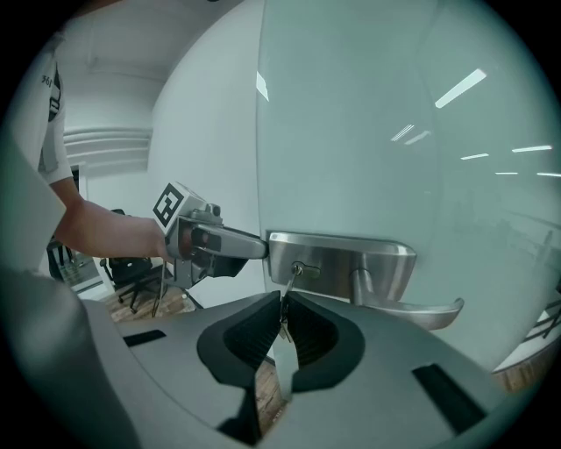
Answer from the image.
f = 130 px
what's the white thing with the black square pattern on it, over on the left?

it's a printed marker tag attached to a hand-held device.

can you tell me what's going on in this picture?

a black-fingered gripper holds a key up to the lock on a glass door with a metal handle, while a person on the left holds another device against the lock in an office-like room.

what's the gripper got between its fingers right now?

it's holding a key.

What's the depth of the metal lock plate at 359,262 in this frame? Answer in cm.

13.5

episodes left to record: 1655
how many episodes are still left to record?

1655 episodes

The keyhole at 298,267 from the metal lock plate at 359,262, distance? Answer in cm.

7.4

